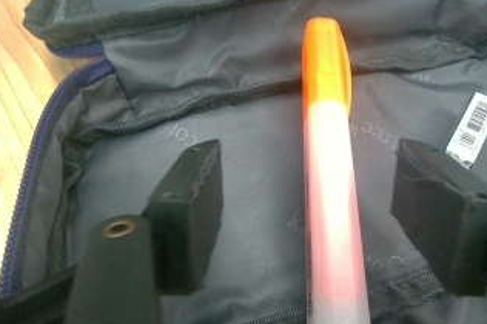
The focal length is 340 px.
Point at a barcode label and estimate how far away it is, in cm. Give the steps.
Location: (472, 131)
Opposite edges: (459, 122), (486, 136)
Size in the image = sqrt((486 - 459)**2 + (136 - 122)**2) = 30 px
Real size ~ 1.0 cm
Depth = focal length * real size / size in the image = 340 * 1.0 / 30 = 11.3 cm
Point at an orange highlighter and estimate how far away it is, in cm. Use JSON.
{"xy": [338, 303], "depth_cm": 8.3}
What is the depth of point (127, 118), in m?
0.147
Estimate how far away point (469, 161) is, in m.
0.116
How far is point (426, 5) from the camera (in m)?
0.154
